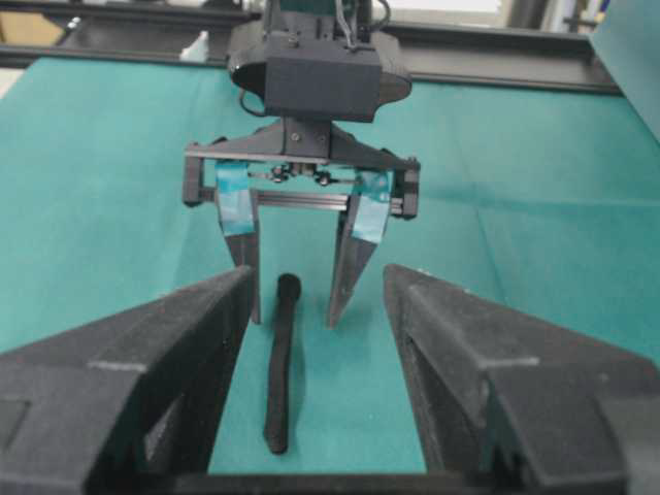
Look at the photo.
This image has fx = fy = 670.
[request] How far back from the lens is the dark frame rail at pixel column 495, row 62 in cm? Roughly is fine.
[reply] Roughly 87 centimeters.
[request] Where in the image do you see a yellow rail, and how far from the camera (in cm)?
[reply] I don't see the yellow rail anywhere in the frame.
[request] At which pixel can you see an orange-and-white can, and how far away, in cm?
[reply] The camera can't see the orange-and-white can from here.
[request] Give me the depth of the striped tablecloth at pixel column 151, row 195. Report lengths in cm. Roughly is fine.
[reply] This image doesn't seem to have a striped tablecloth in it.
